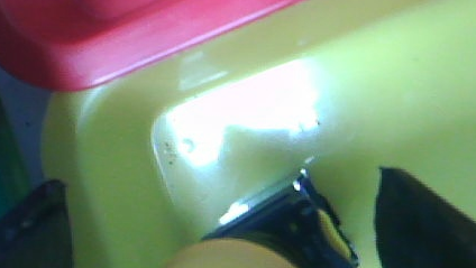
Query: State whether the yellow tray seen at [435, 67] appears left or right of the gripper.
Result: right
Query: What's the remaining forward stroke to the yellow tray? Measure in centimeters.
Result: 6.1 cm
